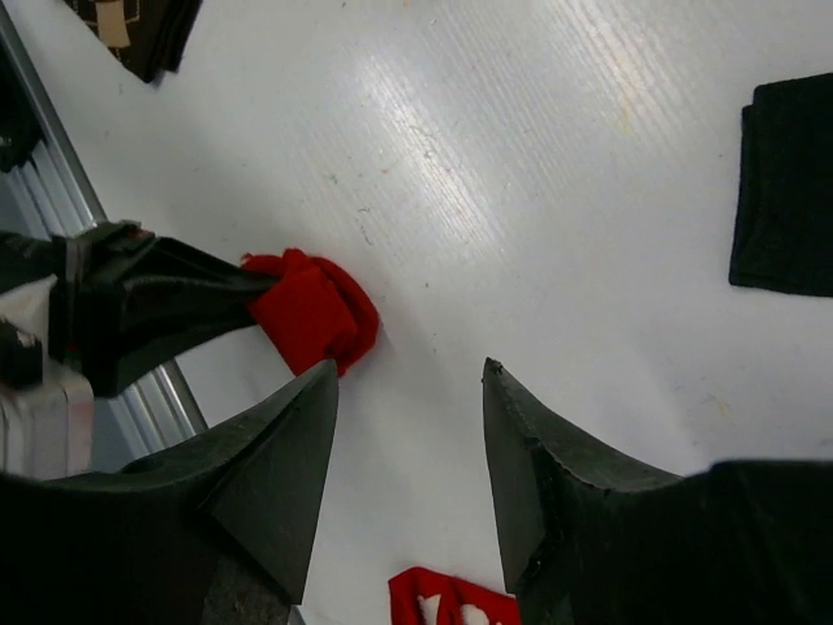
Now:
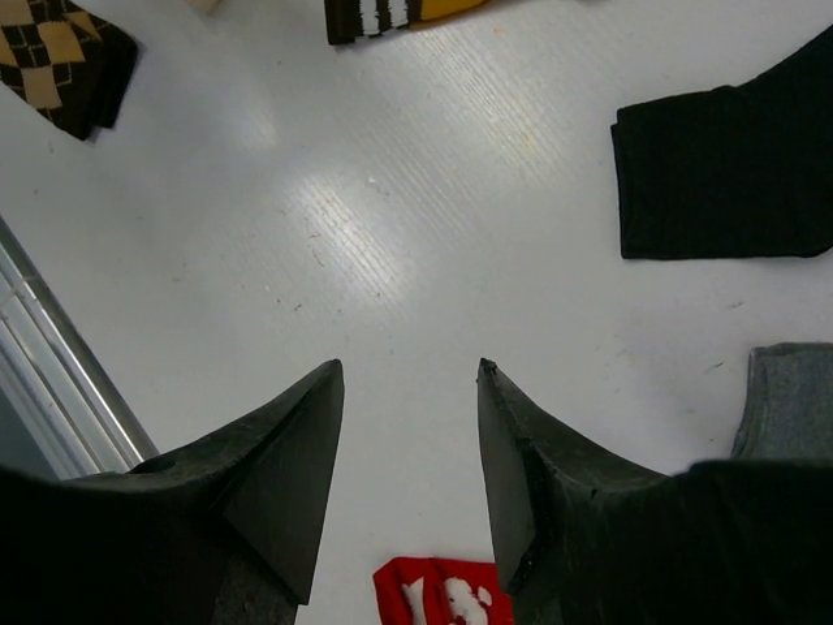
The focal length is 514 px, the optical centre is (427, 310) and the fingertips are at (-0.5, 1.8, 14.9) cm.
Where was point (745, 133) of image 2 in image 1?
out of view
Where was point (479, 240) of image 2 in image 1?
[548, 236]
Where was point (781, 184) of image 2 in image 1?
out of view
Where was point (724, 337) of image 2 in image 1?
out of view
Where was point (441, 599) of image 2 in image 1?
[455, 623]
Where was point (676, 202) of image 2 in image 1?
[821, 220]
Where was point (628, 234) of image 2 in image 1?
[743, 255]
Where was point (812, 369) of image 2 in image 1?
out of view
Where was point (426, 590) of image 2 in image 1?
[441, 609]
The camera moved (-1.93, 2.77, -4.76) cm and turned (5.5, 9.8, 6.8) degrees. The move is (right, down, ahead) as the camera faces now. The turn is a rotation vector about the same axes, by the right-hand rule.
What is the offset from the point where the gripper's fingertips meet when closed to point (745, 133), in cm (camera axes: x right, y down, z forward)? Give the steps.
Match in image 1: out of view, so can't triangulate
Depth by eye ~ 26.9 cm
Right of the camera ~ 16.9 cm
Down from the camera ~ -9.4 cm
Offset = (right, down, depth) - fingertips = (16.9, -9.4, 26.9) - (-0.5, 1.8, 14.9) = (17.4, -11.2, 12.0) cm
Is that point where the fingertips would close? no
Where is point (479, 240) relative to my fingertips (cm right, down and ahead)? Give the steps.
Match in image 1: (548, 236)
Lens distortion: small
With the camera's turn undone = (548, 236) rotated by (-5.5, -9.8, -6.8) degrees = (451, 279)
Disparity in y = 279 - 240 = 39 px
Pixels from centre = 279 - 310 = -31 px
Depth = (focal length * move down - pixels from centre * move ahead) / disparity = (514 * 2.77 - (-31) * (-4.76)) / 39 = (1423.78 - 147.56) / 39 = 1276.22 / 39 = 32.7 cm
Right of the camera = (x - centre x) * depth / focal length = (479 - 427) * 32.7 / 514 = 3.3 cm
Down from the camera = (y - centre y) * depth / focal length = (240 - 310) * 32.7 / 514 = -4.5 cm
Offset = (right, down, depth) - fingertips = (3.3, -4.5, 32.7) - (-0.5, 1.8, 14.9) = (3.8, -6.3, 17.8) cm
Is that point where the fingertips would close? no
